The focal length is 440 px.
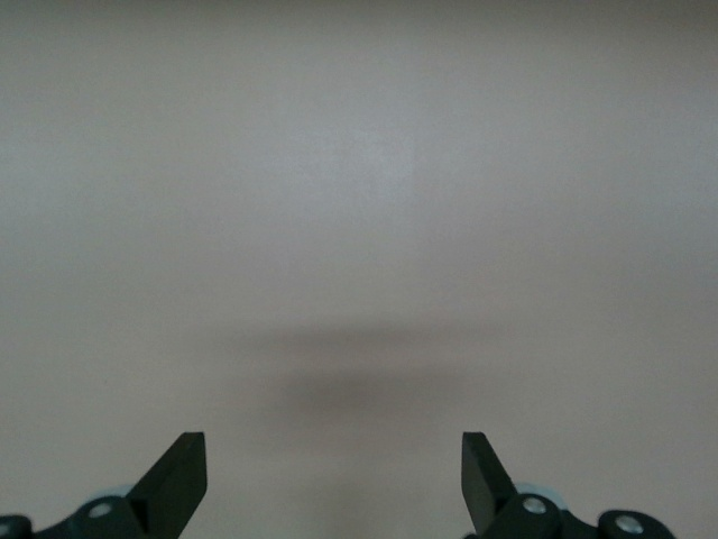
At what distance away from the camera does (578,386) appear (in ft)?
2.030

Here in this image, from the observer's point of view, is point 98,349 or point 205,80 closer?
point 205,80

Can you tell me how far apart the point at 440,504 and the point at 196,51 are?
72.6 centimetres

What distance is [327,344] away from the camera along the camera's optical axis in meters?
0.621

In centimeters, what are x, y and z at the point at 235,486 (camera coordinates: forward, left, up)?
(64.9, 19.2, -31.9)

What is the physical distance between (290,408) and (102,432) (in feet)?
0.935

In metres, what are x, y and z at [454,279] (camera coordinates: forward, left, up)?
(0.604, -0.128, -0.006)

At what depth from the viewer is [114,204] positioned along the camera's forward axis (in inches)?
23.59

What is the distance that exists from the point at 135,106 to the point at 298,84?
8.80 inches

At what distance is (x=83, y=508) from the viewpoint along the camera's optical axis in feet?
0.340

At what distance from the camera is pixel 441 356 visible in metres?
0.618

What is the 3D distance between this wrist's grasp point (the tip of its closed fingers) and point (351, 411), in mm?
487

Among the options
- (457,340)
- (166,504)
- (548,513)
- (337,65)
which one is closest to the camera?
(548,513)

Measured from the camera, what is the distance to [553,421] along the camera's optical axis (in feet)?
2.053

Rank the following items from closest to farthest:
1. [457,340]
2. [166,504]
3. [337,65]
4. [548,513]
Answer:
[548,513]
[166,504]
[337,65]
[457,340]

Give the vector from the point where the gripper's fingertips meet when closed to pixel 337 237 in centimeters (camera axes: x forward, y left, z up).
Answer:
(43.6, 2.5, 11.3)

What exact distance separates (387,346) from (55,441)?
517 millimetres

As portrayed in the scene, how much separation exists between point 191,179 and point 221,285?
0.152 meters

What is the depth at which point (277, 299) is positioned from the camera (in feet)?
2.014

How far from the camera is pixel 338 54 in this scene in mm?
568

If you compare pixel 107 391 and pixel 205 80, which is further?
pixel 107 391

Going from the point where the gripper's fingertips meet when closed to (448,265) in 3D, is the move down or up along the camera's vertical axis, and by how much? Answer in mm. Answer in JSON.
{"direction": "up", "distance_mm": 74}

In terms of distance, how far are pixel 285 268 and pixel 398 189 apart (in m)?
0.191

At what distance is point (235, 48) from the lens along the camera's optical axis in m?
0.569

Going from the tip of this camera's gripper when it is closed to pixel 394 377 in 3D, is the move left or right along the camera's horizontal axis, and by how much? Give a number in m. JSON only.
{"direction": "right", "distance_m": 0.056}

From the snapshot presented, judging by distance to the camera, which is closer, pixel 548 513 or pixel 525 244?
pixel 548 513

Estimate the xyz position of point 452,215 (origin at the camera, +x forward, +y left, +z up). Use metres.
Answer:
(0.592, -0.123, 0.081)
